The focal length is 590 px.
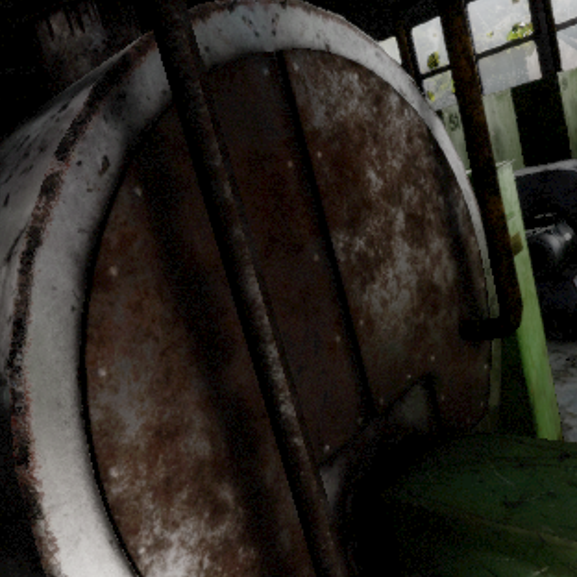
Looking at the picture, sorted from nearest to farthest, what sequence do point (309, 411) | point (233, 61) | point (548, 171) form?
point (233, 61)
point (309, 411)
point (548, 171)

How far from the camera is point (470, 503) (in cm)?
272

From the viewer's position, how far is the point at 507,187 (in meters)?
4.81

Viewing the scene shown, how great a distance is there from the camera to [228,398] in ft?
8.13

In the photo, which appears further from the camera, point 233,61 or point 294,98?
point 294,98

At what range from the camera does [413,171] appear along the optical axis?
3.69 metres

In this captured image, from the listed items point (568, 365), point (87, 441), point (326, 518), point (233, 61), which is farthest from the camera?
point (568, 365)

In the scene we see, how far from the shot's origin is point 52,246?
1.97 meters

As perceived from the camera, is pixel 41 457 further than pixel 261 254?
No

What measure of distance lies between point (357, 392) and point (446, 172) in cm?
165

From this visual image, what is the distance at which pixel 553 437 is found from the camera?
520 centimetres

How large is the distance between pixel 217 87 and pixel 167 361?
3.90 feet

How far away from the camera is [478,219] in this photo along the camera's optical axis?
4375 millimetres

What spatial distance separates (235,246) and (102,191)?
0.60 meters

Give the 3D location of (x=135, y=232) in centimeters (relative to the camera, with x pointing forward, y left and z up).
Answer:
(218, 59, 21)

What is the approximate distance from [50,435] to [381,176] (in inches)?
90.8

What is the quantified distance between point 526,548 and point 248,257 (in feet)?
5.41

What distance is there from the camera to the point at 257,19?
9.27 ft

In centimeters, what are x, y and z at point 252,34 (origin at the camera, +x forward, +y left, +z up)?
(279, 19, 118)

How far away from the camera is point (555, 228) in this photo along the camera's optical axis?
7.36 m

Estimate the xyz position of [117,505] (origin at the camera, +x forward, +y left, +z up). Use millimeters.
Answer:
(2044, 624, -786)

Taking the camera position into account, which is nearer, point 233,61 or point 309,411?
point 233,61

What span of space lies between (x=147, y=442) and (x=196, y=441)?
24 centimetres
